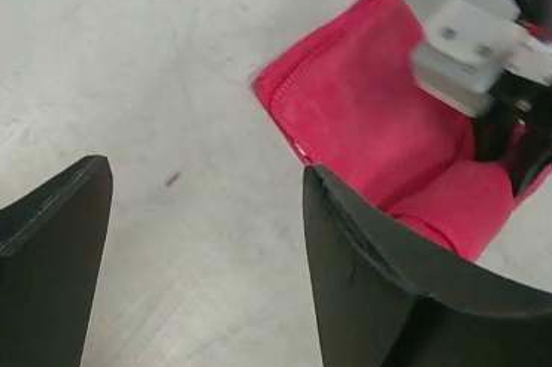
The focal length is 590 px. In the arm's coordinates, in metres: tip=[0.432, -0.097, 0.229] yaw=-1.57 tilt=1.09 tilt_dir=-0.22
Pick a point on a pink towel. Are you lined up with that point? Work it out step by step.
Pink towel: at (340, 93)
Spot straight below the gripper: (80, 188)
Offset right in the picture ≈ 0.180 m
Offset up in the picture ≈ 0.071 m
Picture right, in the arm's axes = (cos(yaw), sin(yaw)) = (cos(-1.57), sin(-1.57)) = (0.001, -1.000)
Picture up, in the arm's axes = (-sin(yaw), cos(yaw)) = (1.000, 0.001)
Move = offset right × picture right + offset up × picture up = 0.180 × (0.001, -1.000) + 0.071 × (1.000, 0.001) = (0.071, -0.180) m
Target = tip + move = (0.432, -0.097) + (0.071, -0.180) = (0.503, -0.277) m
Length of the move = √(0.071² + (-0.180)²) = 0.193 m
Lined up (within 0.02 m)? 0.193 ≥ 0.02, so no
